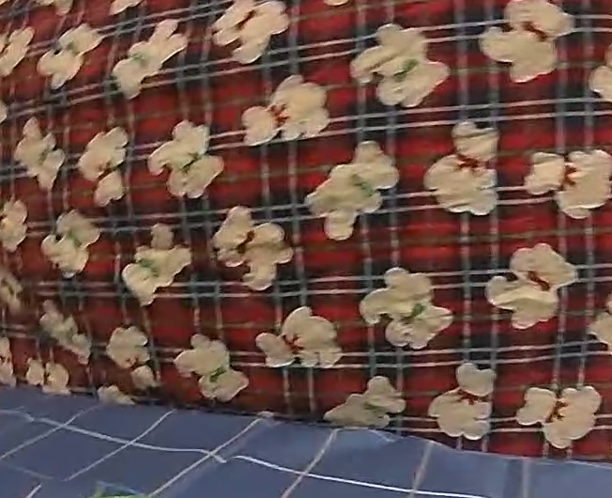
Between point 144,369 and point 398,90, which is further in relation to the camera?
point 144,369

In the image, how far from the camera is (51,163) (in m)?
0.580

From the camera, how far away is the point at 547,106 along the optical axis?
0.438 meters

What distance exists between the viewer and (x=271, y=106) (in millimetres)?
502

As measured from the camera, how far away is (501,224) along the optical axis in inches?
18.16

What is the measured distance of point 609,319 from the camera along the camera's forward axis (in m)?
0.447

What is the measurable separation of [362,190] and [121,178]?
23.7 cm

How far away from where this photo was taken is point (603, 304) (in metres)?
0.447

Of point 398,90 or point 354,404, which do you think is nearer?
point 398,90

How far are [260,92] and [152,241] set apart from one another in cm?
17.7

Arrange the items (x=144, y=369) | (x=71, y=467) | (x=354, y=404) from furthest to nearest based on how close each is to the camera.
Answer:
1. (x=144, y=369)
2. (x=354, y=404)
3. (x=71, y=467)

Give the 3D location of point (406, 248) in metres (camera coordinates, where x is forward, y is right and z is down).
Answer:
(0.485, 0.085, -0.002)

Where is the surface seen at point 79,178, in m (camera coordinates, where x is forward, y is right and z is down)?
(0.569, -0.233, -0.082)

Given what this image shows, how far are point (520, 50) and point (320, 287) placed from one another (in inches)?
10.63

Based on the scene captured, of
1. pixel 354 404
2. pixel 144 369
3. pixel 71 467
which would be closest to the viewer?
pixel 71 467

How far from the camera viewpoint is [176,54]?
523 mm

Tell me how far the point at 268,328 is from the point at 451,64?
0.286 meters

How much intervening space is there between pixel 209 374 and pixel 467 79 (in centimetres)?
36.7

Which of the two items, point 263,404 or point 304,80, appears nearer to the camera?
point 304,80

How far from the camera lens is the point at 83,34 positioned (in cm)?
56.7

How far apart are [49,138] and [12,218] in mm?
104

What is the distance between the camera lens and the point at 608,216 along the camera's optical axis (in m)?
0.436

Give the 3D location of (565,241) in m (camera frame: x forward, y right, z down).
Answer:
(0.448, 0.214, -0.015)
